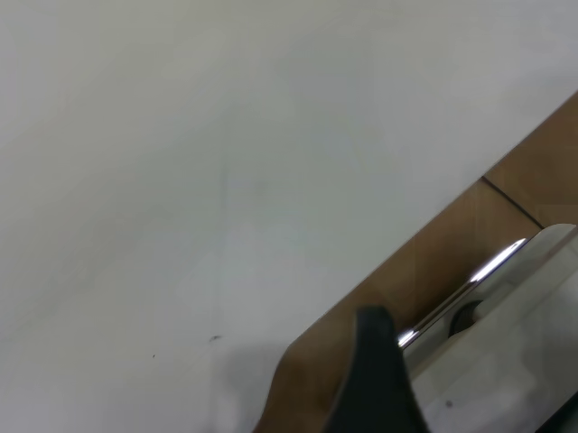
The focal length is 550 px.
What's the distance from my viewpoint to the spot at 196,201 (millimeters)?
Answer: 376 mm
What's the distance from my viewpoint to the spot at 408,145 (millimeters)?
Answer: 393 mm
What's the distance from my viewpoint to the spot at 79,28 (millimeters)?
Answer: 393 mm
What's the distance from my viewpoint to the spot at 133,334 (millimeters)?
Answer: 357 mm
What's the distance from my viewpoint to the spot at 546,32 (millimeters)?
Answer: 417 mm
